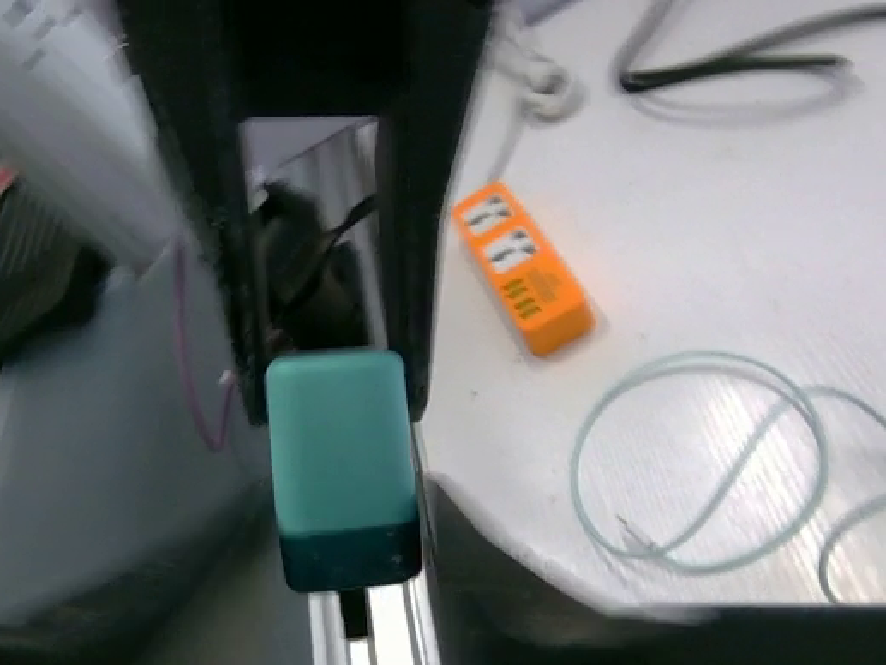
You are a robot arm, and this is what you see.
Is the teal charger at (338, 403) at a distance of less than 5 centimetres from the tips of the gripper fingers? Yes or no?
Yes
